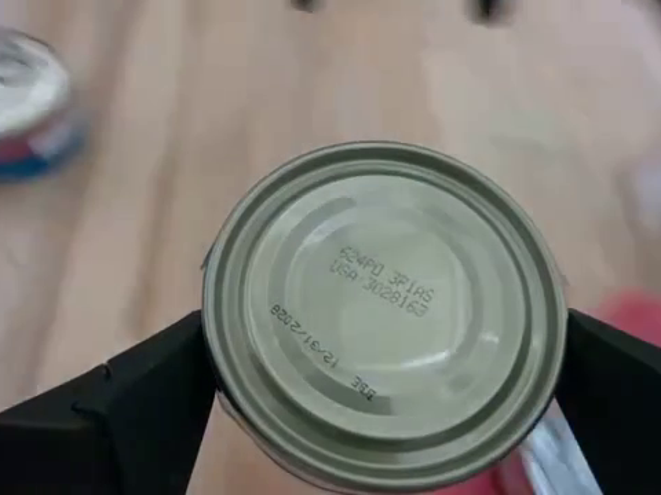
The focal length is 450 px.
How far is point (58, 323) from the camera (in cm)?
22.5
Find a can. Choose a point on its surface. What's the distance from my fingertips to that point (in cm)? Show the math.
Where the fingertips would meet: at (381, 325), depth ≈ 10.9 cm
Can: at (383, 315), depth ≈ 8.9 cm
Forward = object depth − fingertip depth = 8.9 − 10.9 = -2.0 cm
Right of the fingertips ≈ -0.1 cm
Down from the fingertips ≈ -0.5 cm
Straight-line distance = √(forward² + right² + down²) = √((-2.0)² + (-0.1)² + (-0.5)²) = 2.1 cm
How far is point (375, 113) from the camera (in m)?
0.333
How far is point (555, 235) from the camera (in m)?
0.303
